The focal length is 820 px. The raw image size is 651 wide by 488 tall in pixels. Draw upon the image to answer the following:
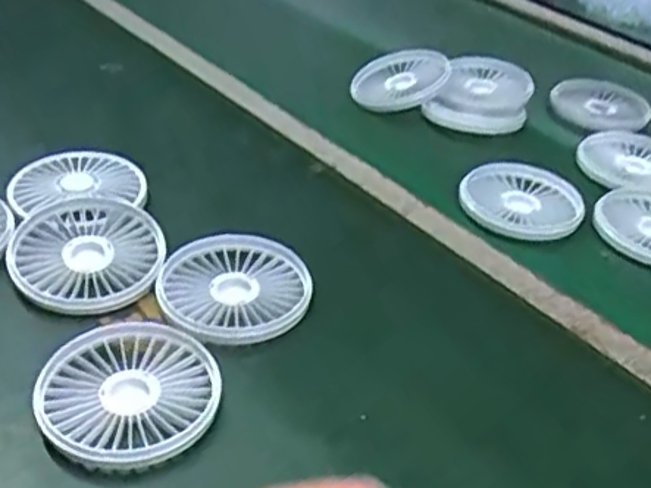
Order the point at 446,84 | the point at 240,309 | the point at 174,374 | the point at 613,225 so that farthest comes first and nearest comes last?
the point at 446,84, the point at 613,225, the point at 240,309, the point at 174,374

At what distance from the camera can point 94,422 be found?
0.40m

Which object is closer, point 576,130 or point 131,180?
point 131,180

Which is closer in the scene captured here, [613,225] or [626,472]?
[626,472]

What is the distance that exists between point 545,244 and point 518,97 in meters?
0.20

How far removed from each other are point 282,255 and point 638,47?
2.141ft

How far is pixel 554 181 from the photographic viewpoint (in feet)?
2.01

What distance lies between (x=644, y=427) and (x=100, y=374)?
285mm

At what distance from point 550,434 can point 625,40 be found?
69.0 centimetres

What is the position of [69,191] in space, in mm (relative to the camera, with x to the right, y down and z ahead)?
(-165, -34, 527)

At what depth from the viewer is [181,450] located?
0.39m

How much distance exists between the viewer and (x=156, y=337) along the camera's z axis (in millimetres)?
440

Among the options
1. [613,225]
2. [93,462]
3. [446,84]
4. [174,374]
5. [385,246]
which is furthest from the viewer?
[446,84]

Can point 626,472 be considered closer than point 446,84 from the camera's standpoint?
Yes

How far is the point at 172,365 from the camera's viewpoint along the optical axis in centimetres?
42.8

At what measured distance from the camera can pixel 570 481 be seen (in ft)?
1.30

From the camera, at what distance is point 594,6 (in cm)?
100.2

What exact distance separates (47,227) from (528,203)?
13.24 inches

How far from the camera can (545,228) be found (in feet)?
1.93

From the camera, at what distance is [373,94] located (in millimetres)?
743

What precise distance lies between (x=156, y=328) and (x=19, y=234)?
0.11 metres

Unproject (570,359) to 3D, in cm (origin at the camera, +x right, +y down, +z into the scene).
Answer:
(13.7, 6.4, 45.7)

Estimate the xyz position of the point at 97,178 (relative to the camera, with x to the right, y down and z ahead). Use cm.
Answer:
(-15.2, -4.4, 54.6)
